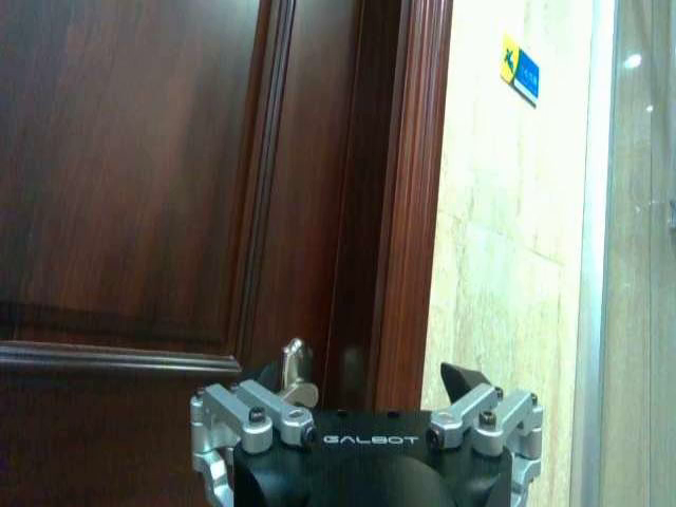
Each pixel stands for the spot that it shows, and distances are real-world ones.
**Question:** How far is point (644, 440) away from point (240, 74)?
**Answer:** around 83.2 centimeters

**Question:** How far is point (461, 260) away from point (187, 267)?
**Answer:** around 36.9 centimeters

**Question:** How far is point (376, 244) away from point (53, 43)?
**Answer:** around 36.5 centimeters

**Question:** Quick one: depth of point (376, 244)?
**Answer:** around 43.5 centimeters

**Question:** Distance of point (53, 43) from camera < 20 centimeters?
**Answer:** no

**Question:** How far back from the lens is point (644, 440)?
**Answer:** around 63.4 centimeters

